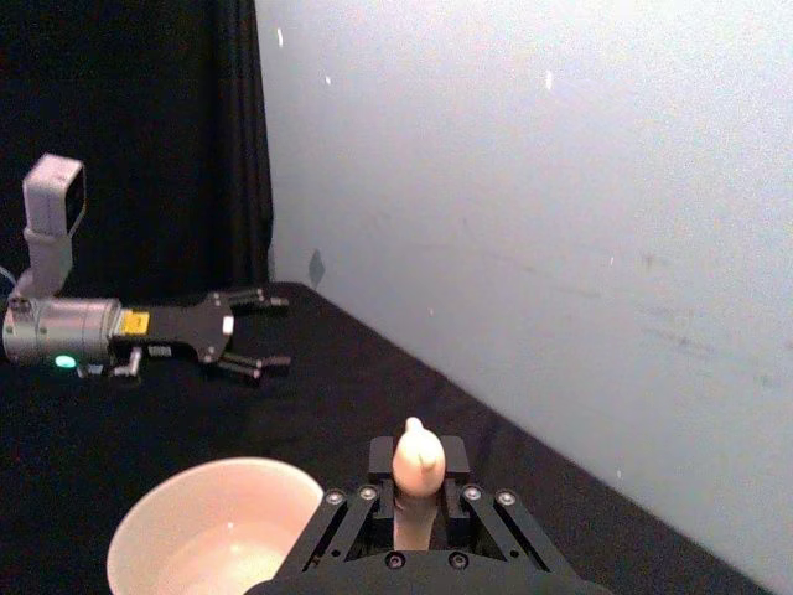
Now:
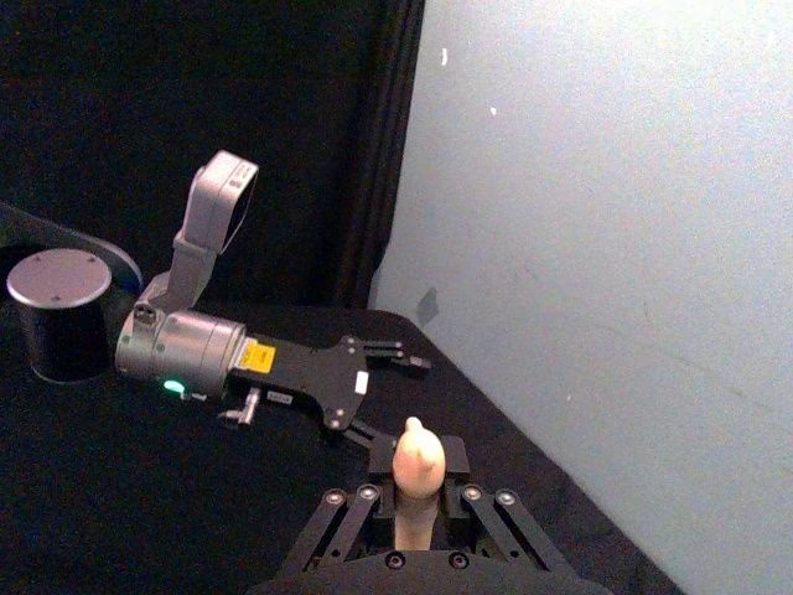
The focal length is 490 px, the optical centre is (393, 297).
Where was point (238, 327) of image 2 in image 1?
[110, 302]
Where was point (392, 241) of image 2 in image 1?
[275, 219]
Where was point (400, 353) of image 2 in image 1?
[262, 298]
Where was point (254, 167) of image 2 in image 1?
[78, 164]
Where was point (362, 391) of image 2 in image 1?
[229, 330]
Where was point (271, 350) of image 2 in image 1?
[146, 314]
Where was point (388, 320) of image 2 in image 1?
[285, 290]
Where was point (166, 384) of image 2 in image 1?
[58, 361]
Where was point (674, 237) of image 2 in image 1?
[471, 160]
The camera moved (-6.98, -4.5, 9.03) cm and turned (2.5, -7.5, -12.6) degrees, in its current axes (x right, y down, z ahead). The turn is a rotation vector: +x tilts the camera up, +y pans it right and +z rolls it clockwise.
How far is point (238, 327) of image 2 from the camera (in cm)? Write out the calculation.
Match in image 1: (110, 302)
Lens distortion: small
With the camera's turn undone = (110, 302) rotated by (-2.5, 7.5, 12.6) degrees = (193, 271)
Shift in y = 271 - 327 = -56 px
Pixels from centre = 271 - 297 = -26 px
Depth = (focal length × move down - pixels from centre × move ahead) / shift = (490 × (-4.5) - (-26) × 9.03) / (-56) = (-2205 - (-234.78)) / (-56) = -1970.22 / (-56) = 35.2 cm
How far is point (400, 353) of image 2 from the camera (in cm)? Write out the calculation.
Match in image 1: (262, 298)
Lens distortion: small
With the camera's turn undone = (262, 298) rotated by (-2.5, 7.5, 12.6) degrees = (329, 298)
Shift in x = 329 - 400 = -71 px
Pixels from centre = 329 - 393 = -64 px
Depth = (focal length × move right - pixels from centre × move ahead) / shift = (490 × (-6.98) - (-64) × 9.03) / (-71) = (-3420.2 - (-577.92)) / (-71) = -2842.28 / (-71) = 40.0 cm
